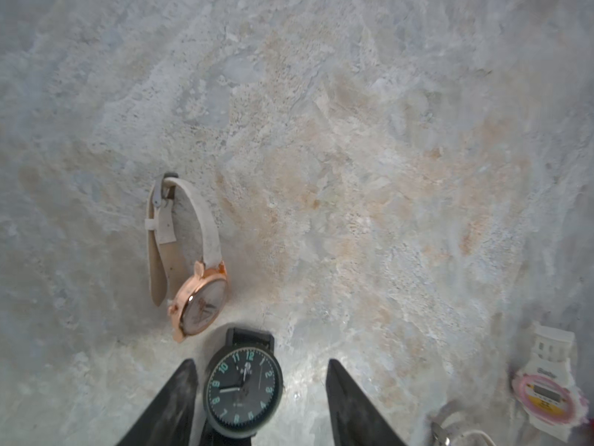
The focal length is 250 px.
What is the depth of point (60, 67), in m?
0.11
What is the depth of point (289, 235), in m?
0.14
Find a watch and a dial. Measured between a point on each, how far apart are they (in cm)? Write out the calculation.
Watch: at (196, 292), depth ≈ 10.4 cm
Dial: at (243, 386), depth ≈ 12.2 cm
Difference in the image plane ≈ 5.1 cm
Depth difference = 12.2 - 10.4 = 1.8 cm
Distance = √(difference in the image plane² + depth difference²) = √(5.1² + 1.8²) = 5.4 cm
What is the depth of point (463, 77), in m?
0.17
